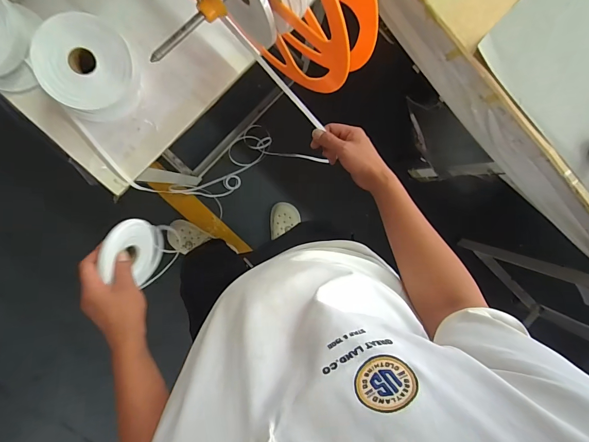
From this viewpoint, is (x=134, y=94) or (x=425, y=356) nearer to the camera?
(x=425, y=356)

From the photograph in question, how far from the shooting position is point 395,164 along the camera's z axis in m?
1.42

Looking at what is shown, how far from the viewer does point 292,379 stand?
10.17 inches

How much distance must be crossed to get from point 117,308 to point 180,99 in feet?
1.26

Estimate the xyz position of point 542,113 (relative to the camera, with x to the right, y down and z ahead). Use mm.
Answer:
(480, -209, 627)

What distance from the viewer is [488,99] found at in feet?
2.07

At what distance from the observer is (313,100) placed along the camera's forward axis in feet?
5.46

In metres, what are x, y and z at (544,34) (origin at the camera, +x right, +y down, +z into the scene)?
(0.461, -0.343, 0.595)

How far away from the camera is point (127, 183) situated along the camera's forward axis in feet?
2.09

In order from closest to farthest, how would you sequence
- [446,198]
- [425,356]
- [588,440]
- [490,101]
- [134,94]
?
[588,440] → [425,356] → [134,94] → [490,101] → [446,198]

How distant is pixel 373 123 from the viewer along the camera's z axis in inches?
59.16

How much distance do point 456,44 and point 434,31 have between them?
0.170ft

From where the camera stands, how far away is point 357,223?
1009 millimetres

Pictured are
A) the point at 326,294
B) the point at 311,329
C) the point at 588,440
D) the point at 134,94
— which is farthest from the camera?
the point at 134,94

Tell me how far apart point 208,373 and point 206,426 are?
0.192 ft

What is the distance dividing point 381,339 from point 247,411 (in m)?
0.11

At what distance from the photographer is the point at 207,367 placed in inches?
12.75

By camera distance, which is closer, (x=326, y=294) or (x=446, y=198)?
(x=326, y=294)

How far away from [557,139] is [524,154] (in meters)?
0.06

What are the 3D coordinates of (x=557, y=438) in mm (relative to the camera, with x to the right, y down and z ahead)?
(144, 119, 176)

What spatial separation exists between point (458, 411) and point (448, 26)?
2.011 ft

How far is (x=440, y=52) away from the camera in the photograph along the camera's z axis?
638 mm

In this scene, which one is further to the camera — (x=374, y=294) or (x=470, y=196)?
(x=470, y=196)
